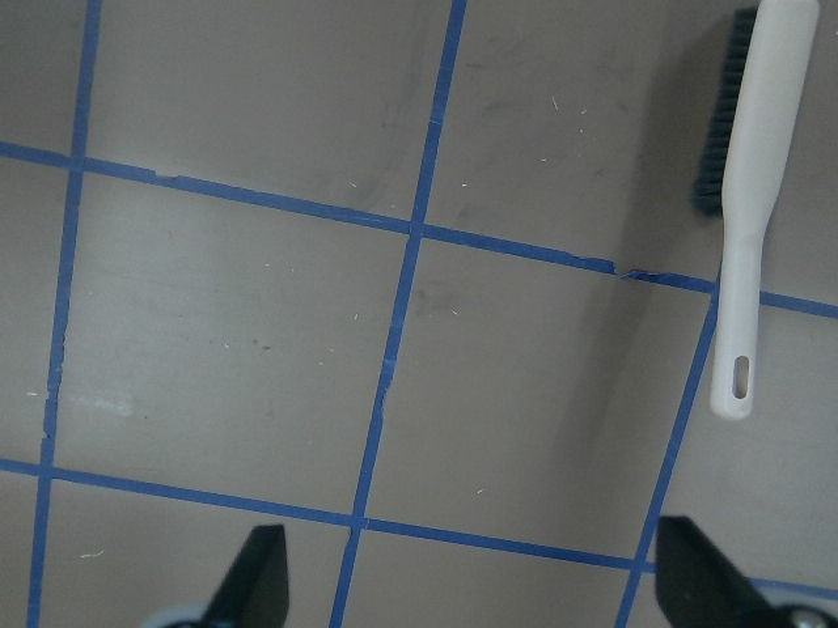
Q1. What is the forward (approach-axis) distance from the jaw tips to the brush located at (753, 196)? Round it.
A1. 0.25m.

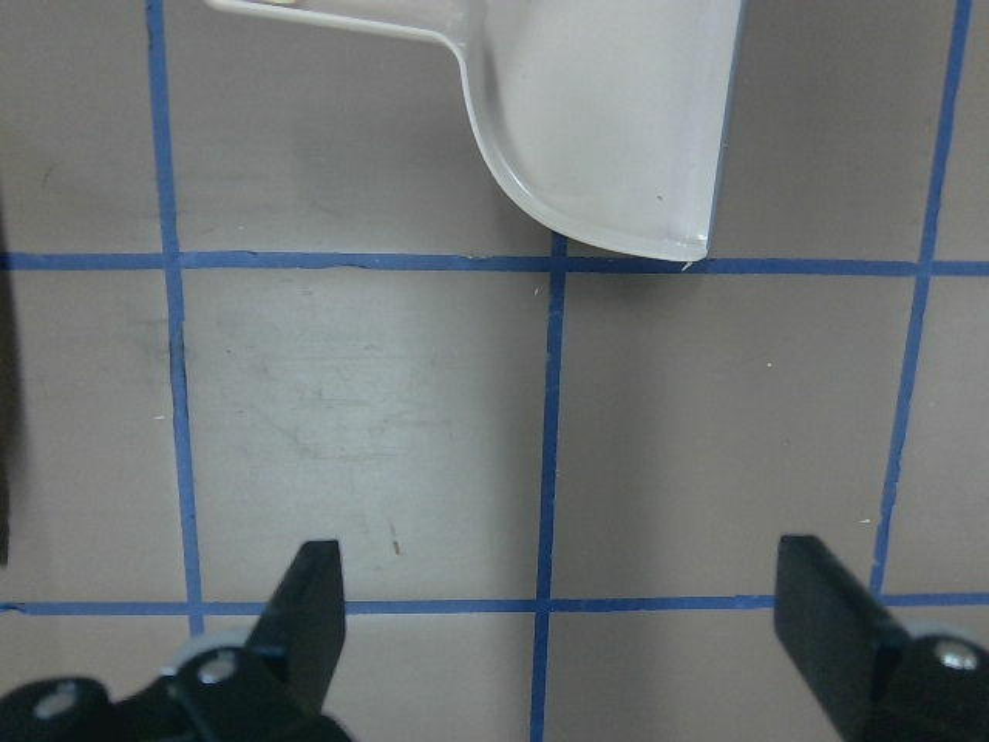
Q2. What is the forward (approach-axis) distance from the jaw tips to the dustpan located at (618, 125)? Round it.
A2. 0.31m.

